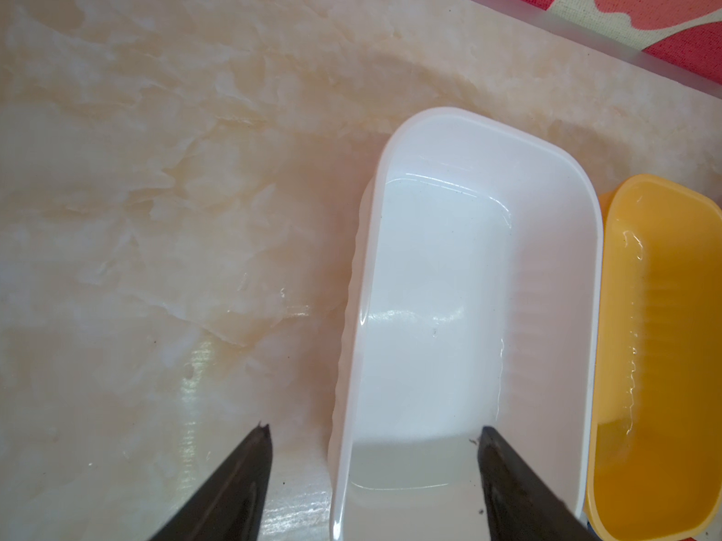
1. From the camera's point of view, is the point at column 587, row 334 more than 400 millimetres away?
no
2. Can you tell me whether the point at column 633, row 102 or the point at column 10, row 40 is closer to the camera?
the point at column 10, row 40
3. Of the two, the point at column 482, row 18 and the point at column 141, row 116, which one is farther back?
the point at column 482, row 18
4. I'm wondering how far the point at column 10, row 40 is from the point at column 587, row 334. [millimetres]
346 millimetres
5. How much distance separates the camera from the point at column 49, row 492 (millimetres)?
165 millimetres
